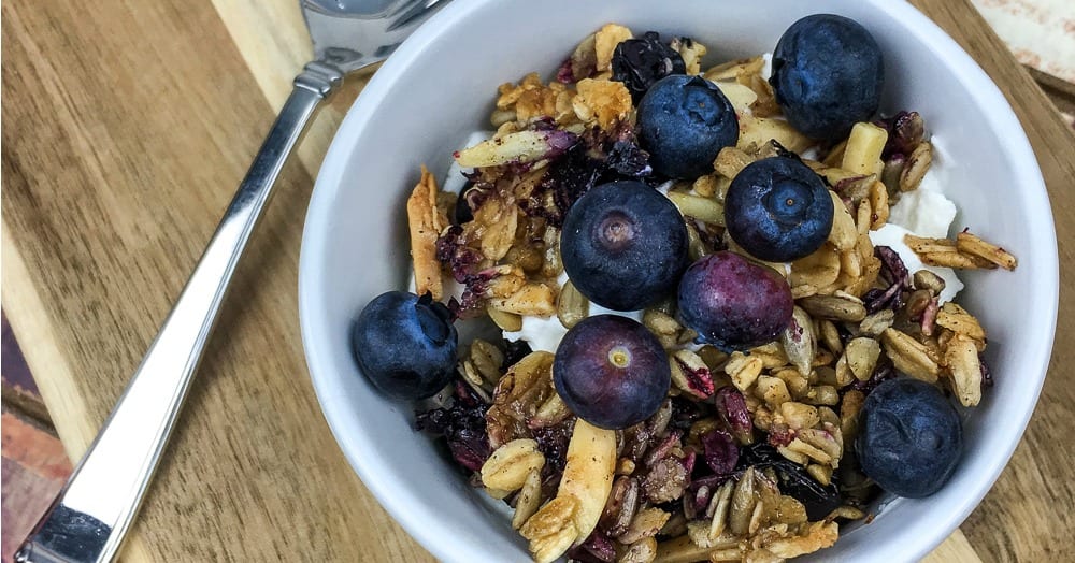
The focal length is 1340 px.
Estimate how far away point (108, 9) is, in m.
0.220
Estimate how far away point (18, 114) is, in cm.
21.7
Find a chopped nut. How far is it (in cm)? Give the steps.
Location: (426, 235)
Opposite edges: (423, 165), (434, 300)
Apparent span = sqrt((434 - 423)^2 + (300 - 165)^2) = 135 px
Physical span ≈ 1.9 cm
Depth = focal length * physical span / apparent span = 1340 * 1.9 / 135 = 18.9 cm
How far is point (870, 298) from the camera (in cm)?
17.6
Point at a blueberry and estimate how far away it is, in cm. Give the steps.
Location: (624, 245)
Opposite edges: (600, 185), (647, 305)
Apparent span = sqrt((647 - 600)^2 + (305 - 185)^2) = 129 px
Physical span ≈ 1.6 cm
Depth = focal length * physical span / apparent span = 1340 * 1.6 / 129 = 16.6 cm
